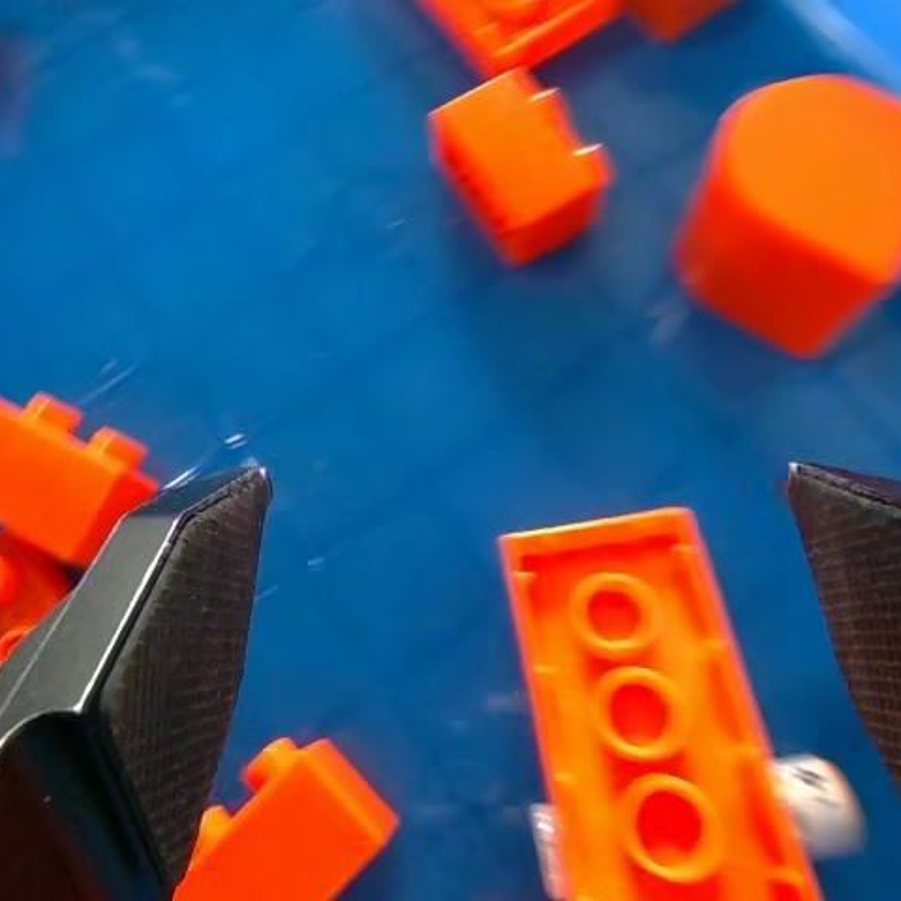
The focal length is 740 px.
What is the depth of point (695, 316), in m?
0.152
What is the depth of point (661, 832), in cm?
10.6
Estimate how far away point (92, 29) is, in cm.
18.3
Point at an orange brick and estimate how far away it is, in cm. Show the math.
Location: (513, 160)
Edges: (472, 91), (574, 235)
Apparent span = sqrt((574 - 472)**2 + (235 - 91)**2) = 176 px
Physical span ~ 3.6 cm
Distance from the camera = focal length * physical span / apparent span = 740 * 3.6 / 176 = 15.1 cm
